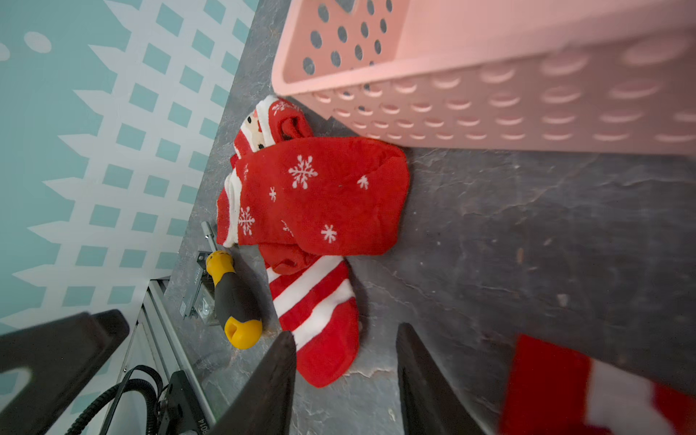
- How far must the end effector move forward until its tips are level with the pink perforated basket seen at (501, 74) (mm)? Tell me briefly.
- 16 millimeters from the fingertips.
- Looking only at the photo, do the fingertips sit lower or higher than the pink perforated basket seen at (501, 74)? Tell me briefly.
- The fingertips are lower in the photo.
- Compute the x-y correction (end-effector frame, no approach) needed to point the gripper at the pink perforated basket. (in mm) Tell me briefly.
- 45 millimeters right and 89 millimeters up should do it.
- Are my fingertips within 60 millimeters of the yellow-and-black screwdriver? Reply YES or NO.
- NO.
